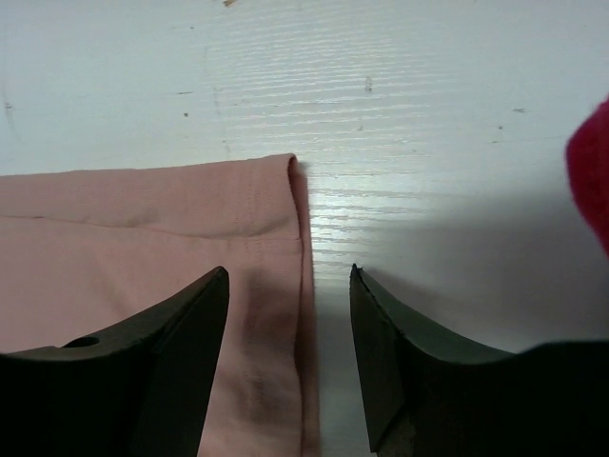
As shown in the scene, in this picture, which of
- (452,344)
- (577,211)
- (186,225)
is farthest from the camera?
(186,225)

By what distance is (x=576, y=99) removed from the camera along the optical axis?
0.489 ft

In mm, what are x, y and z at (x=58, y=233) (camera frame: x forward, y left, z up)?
(191, 127, 0)

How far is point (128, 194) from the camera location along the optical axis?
0.184 m

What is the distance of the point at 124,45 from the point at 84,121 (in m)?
0.044

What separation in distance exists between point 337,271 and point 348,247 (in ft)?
0.039

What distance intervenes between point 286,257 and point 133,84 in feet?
0.389

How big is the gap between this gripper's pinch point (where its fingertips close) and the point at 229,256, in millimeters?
37

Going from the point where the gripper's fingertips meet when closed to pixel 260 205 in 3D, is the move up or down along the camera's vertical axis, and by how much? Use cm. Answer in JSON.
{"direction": "up", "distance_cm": 3.0}

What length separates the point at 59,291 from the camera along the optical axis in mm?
189

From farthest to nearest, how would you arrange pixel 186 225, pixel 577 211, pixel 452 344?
pixel 186 225
pixel 577 211
pixel 452 344

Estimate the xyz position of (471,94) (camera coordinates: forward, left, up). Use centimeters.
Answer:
(15.7, -7.1, 5.9)

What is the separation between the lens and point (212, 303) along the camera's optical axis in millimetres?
122

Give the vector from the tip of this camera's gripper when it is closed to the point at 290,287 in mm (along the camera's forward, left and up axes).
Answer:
(17, 0, -7)

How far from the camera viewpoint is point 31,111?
0.650ft

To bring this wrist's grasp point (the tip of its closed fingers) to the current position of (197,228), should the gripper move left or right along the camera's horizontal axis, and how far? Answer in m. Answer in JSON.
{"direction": "left", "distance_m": 0.045}

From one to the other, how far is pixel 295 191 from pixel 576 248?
0.384ft

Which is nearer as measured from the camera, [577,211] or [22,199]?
[577,211]

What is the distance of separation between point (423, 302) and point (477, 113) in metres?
0.083

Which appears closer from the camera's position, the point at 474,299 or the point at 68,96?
the point at 474,299

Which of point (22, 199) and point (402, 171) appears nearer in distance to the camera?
point (402, 171)

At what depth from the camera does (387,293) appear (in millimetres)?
113

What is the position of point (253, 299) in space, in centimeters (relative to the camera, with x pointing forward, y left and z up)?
(17.0, 2.3, -3.0)

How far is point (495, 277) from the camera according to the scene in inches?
5.99

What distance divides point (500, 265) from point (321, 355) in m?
0.085

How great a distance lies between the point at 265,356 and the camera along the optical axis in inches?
6.57

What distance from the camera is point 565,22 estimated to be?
0.151m
